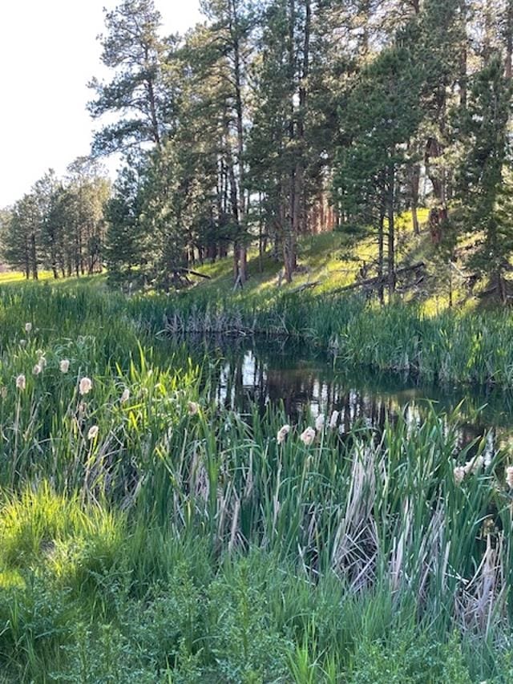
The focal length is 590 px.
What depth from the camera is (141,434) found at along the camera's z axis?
376 centimetres

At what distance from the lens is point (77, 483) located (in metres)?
3.52

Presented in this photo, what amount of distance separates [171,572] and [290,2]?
20.4 m

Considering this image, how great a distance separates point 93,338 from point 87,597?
3.58 meters

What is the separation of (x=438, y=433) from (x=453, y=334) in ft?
22.9

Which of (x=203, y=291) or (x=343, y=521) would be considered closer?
(x=343, y=521)

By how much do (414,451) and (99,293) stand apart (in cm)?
1237

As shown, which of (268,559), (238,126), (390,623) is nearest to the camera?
(390,623)

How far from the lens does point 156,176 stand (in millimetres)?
21500

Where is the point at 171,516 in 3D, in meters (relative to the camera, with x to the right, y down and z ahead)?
(-0.47, 0.95, 3.24)

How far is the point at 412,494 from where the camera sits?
9.62ft

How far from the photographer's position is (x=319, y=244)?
23.2m

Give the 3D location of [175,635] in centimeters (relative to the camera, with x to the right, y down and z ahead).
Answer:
(-29, 106, 214)

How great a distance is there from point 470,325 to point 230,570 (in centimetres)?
848

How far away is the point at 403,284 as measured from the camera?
17.0 meters

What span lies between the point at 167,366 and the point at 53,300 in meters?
4.43

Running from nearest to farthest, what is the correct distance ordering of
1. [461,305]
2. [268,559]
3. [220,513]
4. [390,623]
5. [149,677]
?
[149,677]
[390,623]
[268,559]
[220,513]
[461,305]

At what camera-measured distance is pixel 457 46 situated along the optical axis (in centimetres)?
1619

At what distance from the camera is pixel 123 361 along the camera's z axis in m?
6.20

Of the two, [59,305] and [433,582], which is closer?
[433,582]

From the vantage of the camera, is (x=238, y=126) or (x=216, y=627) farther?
(x=238, y=126)

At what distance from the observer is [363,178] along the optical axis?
1472 cm

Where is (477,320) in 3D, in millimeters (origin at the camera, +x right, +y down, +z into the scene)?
(3858, -378, 10367)
